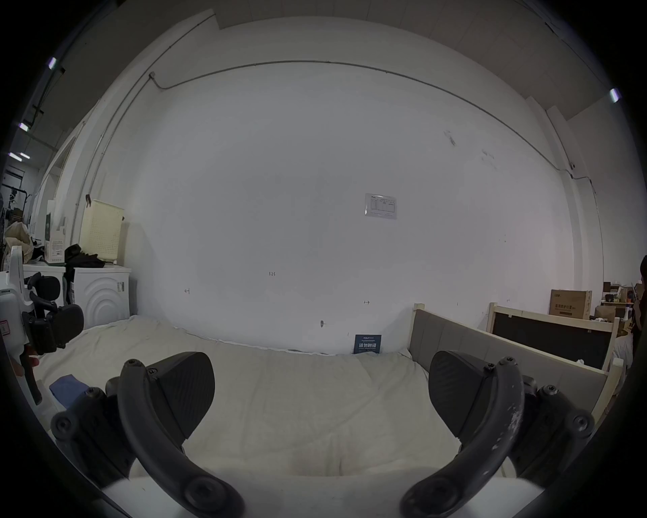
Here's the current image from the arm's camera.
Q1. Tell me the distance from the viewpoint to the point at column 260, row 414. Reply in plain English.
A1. The point at column 260, row 414 appears at a camera distance of 47.4 centimetres.

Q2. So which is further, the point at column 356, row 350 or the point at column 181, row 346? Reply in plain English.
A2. Of the point at column 356, row 350 and the point at column 181, row 346, the one sitting further away is the point at column 356, row 350.

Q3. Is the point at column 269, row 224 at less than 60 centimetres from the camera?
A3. no

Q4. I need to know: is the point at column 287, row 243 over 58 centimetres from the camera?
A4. yes

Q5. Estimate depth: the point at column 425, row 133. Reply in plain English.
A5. In this image, the depth of the point at column 425, row 133 is roughly 128.8 centimetres.

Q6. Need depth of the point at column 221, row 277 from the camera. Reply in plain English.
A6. The range from the camera to the point at column 221, row 277 is 116.1 centimetres.

